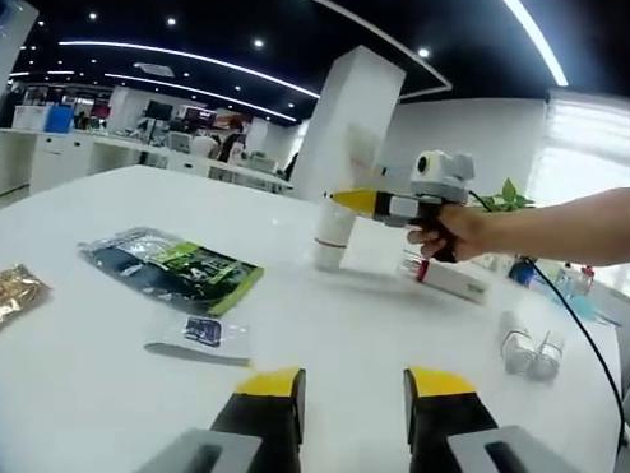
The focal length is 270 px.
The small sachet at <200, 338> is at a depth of 13.5cm.
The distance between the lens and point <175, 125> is 434.9cm.
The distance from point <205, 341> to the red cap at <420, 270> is 34.6cm.
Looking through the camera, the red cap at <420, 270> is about 39.7cm away.
